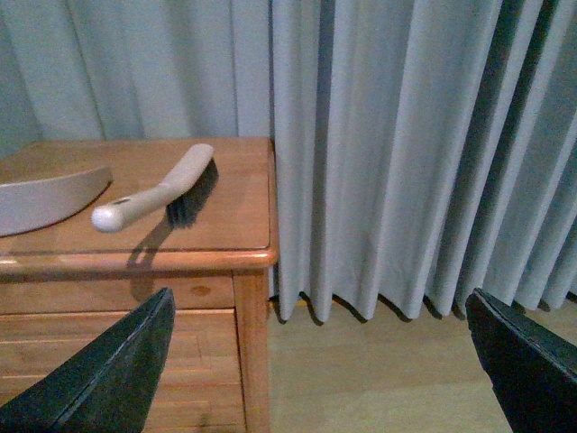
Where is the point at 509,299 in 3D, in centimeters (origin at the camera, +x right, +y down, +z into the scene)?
(64.6, 23.2, 103.8)

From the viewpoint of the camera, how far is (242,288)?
44.1 cm

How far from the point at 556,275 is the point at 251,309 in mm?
1044

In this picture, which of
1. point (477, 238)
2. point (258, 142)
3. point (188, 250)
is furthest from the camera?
point (477, 238)

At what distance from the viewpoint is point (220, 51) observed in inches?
26.52

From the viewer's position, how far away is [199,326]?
46.7cm

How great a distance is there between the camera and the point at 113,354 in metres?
0.072

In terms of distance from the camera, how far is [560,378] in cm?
7.0

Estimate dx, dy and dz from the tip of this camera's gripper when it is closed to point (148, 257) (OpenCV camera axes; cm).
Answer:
(-16.6, 1.9, 30.4)

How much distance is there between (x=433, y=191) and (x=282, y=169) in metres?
0.355

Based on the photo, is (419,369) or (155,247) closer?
(155,247)

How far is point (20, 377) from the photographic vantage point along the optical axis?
498 mm

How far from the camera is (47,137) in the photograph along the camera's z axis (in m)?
0.734

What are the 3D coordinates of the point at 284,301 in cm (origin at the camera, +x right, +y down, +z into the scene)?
(-1.1, 22.4, 99.0)

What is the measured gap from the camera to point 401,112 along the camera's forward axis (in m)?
0.709

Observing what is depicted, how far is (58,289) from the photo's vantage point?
0.421 metres

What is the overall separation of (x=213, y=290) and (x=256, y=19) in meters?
0.487

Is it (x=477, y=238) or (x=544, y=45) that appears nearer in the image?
(x=544, y=45)

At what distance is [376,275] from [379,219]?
0.564 feet

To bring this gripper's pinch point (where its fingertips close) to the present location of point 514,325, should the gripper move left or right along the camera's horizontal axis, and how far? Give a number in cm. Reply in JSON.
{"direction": "right", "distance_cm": 4.4}

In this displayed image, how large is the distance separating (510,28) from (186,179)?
25.52 inches

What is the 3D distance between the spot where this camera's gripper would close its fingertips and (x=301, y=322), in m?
1.004

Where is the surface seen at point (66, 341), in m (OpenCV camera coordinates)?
(-0.293, 0.160, 0.469)

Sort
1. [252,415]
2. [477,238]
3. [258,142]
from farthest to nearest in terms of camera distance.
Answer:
[477,238] → [258,142] → [252,415]

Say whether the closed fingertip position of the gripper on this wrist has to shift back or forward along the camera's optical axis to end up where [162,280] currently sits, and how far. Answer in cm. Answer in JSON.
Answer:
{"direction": "forward", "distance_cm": 32.5}

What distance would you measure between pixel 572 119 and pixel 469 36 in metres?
0.300
